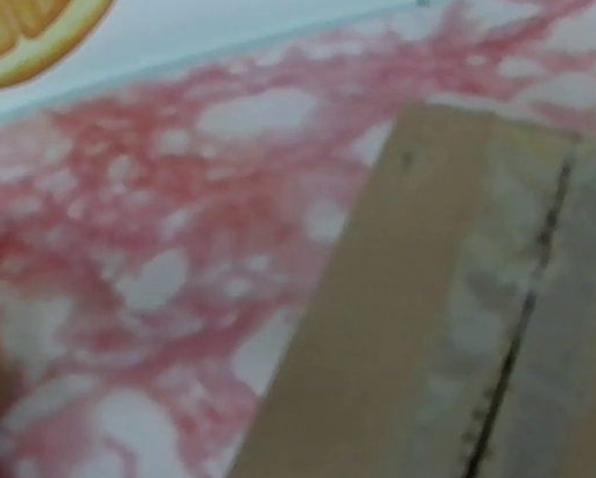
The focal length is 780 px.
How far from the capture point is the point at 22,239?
517mm

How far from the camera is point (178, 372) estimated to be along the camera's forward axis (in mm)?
432

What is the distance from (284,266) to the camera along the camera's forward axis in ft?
1.47

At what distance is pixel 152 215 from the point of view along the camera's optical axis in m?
0.49

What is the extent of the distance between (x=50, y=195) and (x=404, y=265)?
36.5cm

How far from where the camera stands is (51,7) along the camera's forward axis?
532mm

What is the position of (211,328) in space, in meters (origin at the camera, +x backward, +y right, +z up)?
(-0.441, -0.050, -0.052)

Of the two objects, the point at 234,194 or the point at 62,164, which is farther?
the point at 62,164

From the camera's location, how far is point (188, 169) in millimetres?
506

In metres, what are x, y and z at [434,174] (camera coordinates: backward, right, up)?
(-0.246, 0.044, 0.021)

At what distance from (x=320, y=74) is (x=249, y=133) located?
6.4cm

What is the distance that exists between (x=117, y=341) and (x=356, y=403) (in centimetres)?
26.8

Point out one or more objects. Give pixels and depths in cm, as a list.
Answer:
- box (582,333): 20.4 cm
- tape (468,308): 21.9 cm

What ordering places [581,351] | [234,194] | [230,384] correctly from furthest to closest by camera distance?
1. [234,194]
2. [230,384]
3. [581,351]

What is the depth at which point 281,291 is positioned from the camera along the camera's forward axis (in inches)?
17.35

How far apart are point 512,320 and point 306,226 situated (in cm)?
25.3

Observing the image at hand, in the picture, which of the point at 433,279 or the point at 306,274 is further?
the point at 306,274

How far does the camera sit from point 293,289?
17.30 inches
